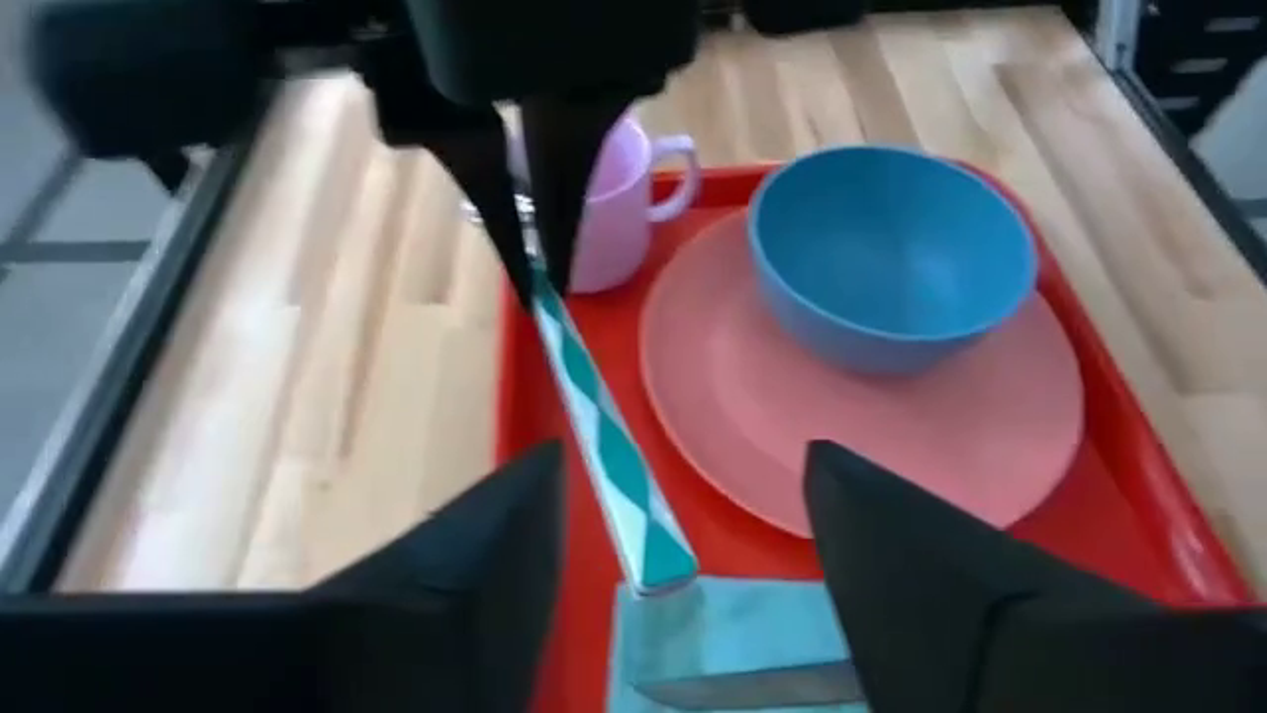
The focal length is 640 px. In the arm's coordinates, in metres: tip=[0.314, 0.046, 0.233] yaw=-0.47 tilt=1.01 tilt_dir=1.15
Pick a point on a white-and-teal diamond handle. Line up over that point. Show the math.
White-and-teal diamond handle: pixel (648, 537)
Where the gripper would land: (698, 560)
Gap right in the image ≈ -0.011 m
Gap up in the image ≈ 0.006 m
Image right, in the arm's axes = (cos(yaw), sin(yaw)) = (cos(-0.47), sin(-0.47)) = (0.892, -0.453)
Image up, in the arm's axes = (-sin(yaw), cos(yaw)) = (0.453, 0.892)
Move = gap right × image right + gap up × image up = -0.011 × (0.892, -0.453) + 0.006 × (0.453, 0.892) = (-0.007, 0.010) m
New position = tip + move = (0.314, 0.046) + (-0.007, 0.010) = (0.307, 0.056) m
Distance to move = √((-0.007)² + 0.010²) = 0.012 m
Lined up before moving (within 0.02 m)? 0.012 < 0.02, so yes
